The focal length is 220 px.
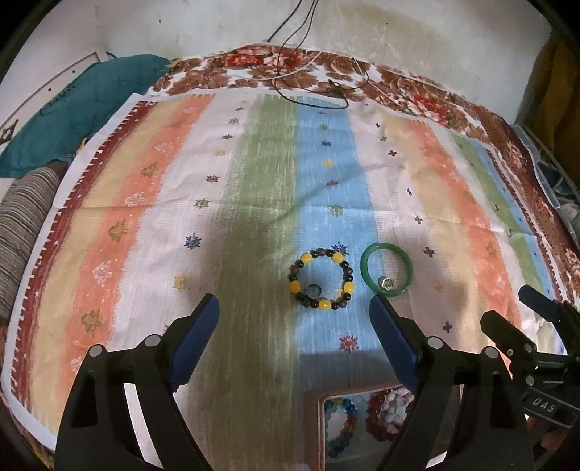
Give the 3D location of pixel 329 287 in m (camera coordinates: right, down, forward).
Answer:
(0.040, 0.055, 0.251)

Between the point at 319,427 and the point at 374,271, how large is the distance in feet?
0.634

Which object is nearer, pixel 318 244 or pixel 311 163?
pixel 318 244

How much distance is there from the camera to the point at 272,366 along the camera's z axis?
195mm

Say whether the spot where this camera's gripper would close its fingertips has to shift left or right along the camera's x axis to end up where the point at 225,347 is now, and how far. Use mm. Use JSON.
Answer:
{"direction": "left", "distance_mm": 69}

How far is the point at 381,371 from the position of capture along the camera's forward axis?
0.201 meters

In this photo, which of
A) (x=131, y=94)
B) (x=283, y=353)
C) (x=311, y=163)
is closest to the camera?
(x=283, y=353)

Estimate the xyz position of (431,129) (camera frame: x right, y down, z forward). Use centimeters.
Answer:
(42.1, -33.6, 52.6)

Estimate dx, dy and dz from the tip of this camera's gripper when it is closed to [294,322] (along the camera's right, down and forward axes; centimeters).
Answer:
(0.0, 5.3, 9.3)

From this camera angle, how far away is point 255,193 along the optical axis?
1.029 ft

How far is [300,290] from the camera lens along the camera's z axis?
245 millimetres

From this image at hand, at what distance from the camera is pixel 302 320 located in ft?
0.745

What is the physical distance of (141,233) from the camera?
10.00 inches

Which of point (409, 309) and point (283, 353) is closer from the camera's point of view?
point (283, 353)

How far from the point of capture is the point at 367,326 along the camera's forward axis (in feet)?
0.751

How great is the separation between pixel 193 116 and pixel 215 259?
379mm

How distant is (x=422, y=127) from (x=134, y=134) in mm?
772

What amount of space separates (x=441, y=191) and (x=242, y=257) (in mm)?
391

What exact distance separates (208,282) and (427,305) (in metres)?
0.272

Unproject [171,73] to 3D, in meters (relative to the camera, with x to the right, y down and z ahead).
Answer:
(-0.431, -0.586, 0.530)

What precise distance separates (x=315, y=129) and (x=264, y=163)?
0.516 feet

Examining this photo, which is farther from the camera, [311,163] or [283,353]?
[311,163]

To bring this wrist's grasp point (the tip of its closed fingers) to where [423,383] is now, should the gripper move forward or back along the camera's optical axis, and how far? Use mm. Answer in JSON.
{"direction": "back", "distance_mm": 79}

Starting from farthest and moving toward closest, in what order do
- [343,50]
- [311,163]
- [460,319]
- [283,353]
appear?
[343,50]
[311,163]
[460,319]
[283,353]

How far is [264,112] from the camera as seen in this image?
1.445 ft

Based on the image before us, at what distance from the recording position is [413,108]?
57.6 centimetres

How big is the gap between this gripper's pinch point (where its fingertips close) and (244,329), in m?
0.112
